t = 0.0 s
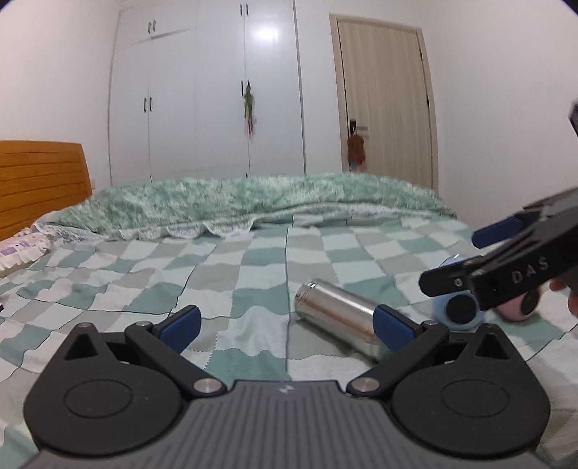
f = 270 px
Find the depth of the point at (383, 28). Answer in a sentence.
It's roughly 173.6 centimeters from the lens.

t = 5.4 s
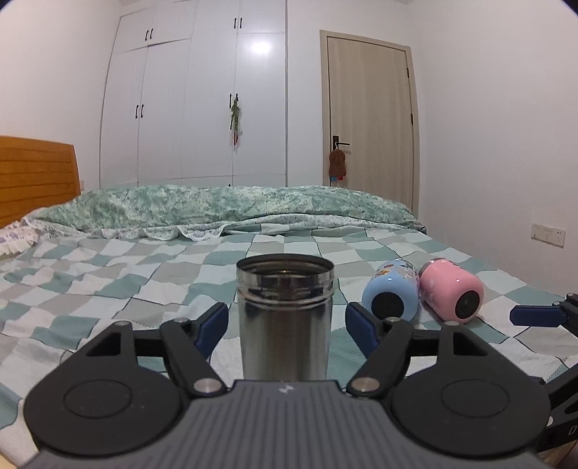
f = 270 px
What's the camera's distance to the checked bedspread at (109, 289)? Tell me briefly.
About 44.4 centimeters.

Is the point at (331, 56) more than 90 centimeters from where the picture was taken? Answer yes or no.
yes

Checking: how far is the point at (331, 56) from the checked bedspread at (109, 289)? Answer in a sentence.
It's about 236.0 centimeters.

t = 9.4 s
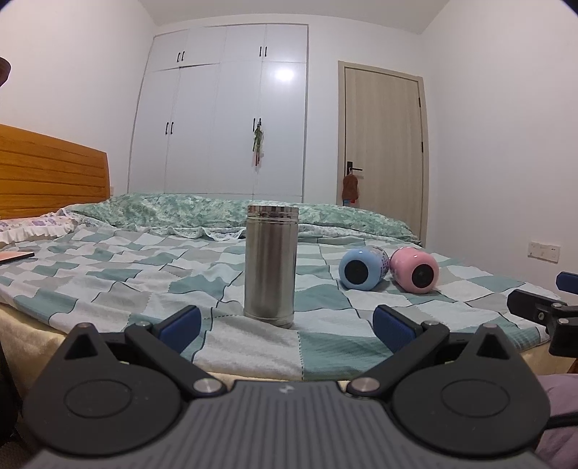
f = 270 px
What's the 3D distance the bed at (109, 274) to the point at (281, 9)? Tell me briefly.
About 291.6 centimeters, straight-line.

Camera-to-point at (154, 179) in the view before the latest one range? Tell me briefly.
Approximately 201.3 centimeters.

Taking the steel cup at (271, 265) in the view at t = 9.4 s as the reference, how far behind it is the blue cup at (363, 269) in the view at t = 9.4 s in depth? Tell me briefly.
Approximately 15.9 centimeters.

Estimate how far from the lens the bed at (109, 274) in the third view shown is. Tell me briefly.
41.1 centimeters, roughly.

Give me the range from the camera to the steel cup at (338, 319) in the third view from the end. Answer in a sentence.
The steel cup at (338, 319) in the third view from the end sits about 29.4 centimeters away.

